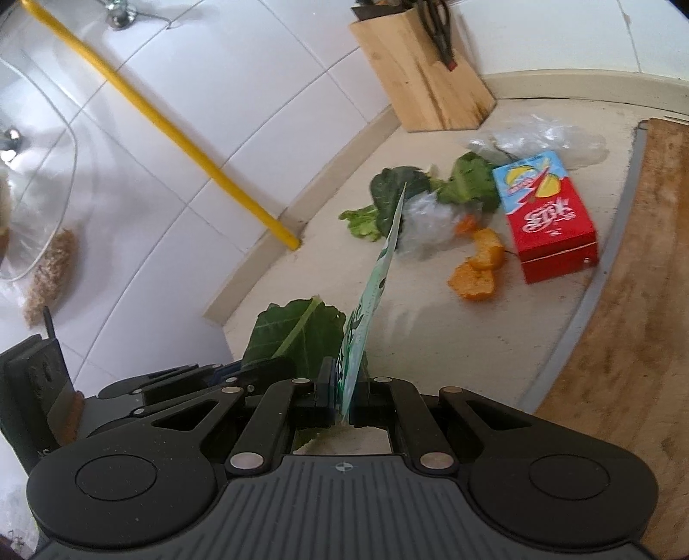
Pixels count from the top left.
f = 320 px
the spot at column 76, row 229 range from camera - 35.5 centimetres
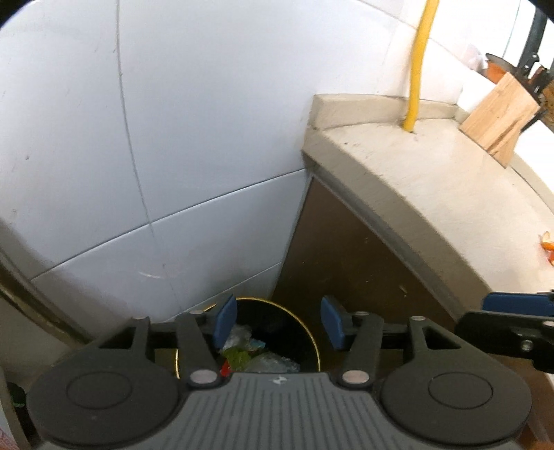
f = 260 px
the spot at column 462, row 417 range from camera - 3.6 centimetres
